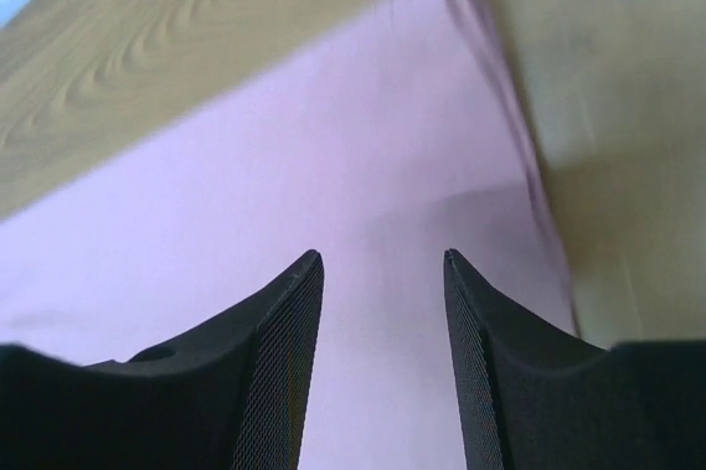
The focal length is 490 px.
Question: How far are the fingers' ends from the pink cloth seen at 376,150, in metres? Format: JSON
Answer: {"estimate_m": 0.052}

